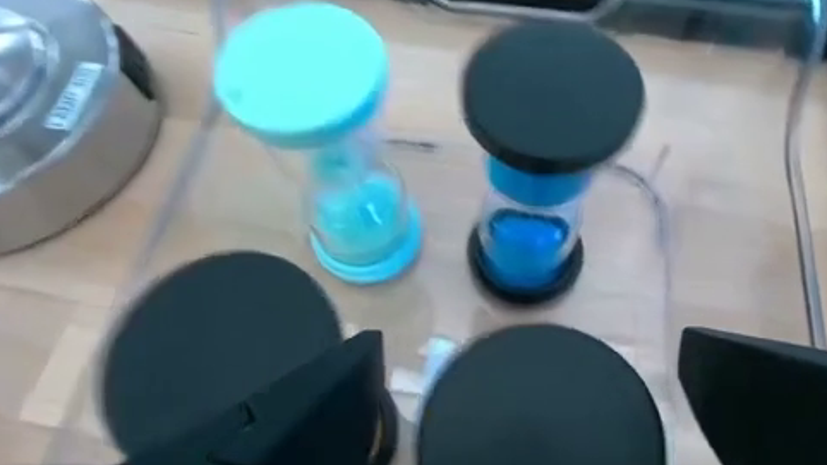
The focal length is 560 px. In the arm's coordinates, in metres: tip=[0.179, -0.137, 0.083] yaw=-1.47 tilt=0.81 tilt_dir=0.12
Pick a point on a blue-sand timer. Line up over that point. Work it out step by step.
Blue-sand timer: pixel (551, 100)
Going straight down, the gripper lands at: (540, 357)
Error right in the picture ≈ 0.005 m
Error up in the picture ≈ 0.063 m
Picture right, in the arm's axes = (cos(yaw), sin(yaw)) = (cos(-1.47), sin(-1.47)) = (0.101, -0.995)
Picture up, in the arm's axes = (-sin(yaw), cos(yaw)) = (0.995, 0.101)
Move = error right * picture right + error up * picture up = 0.005 * (0.101, -0.995) + 0.063 * (0.995, 0.101) = (0.063, 0.001) m
Target = tip + move = (0.179, -0.137) + (0.063, 0.001) = (0.242, -0.136) m
Length of the move = sqrt(0.063^2 + 0.001^2) = 0.063 m
Lined up before the move (within 0.02 m)? 0.063 >= 0.02, so no
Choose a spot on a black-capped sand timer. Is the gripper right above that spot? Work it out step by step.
Black-capped sand timer: pixel (539, 426)
Going straight down, the gripper lands at: (540, 357)
Error right in the picture ≈ 0.000 m
Error up in the picture ≈ -0.014 m
Picture right, in the arm's axes = (cos(yaw), sin(yaw)) = (cos(-1.47), sin(-1.47)) = (0.101, -0.995)
Picture up, in the arm's axes = (-sin(yaw), cos(yaw)) = (0.995, 0.101)
Move = error right * picture right + error up * picture up = 0.000 * (0.101, -0.995) + (-0.014) * (0.995, 0.101) = (-0.014, -0.001) m
Target = tip + move = (0.179, -0.137) + (-0.014, -0.001) = (0.165, -0.138) m
Length of the move = sqrt((-0.014)^2 + (-0.001)^2) = 0.014 m
Lined up (within 0.02 m)? 0.014 < 0.02, so yes
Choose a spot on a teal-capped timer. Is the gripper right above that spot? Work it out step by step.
Teal-capped timer: pixel (307, 72)
Going straight down, the gripper lands at: (540, 357)
Error right in the picture ≈ -0.056 m
Error up in the picture ≈ 0.073 m
Picture right, in the arm's axes = (cos(yaw), sin(yaw)) = (cos(-1.47), sin(-1.47)) = (0.101, -0.995)
Picture up, in the arm's axes = (-sin(yaw), cos(yaw)) = (0.995, 0.101)
Move = error right * picture right + error up * picture up = -0.056 * (0.101, -0.995) + 0.073 * (0.995, 0.101) = (0.067, 0.063) m
Target = tip + move = (0.179, -0.137) + (0.067, 0.063) = (0.246, -0.074) m
Length of the move = sqrt(0.067^2 + 0.063^2) = 0.092 m
Lined up (within 0.02 m)? 0.092 >= 0.02, so no
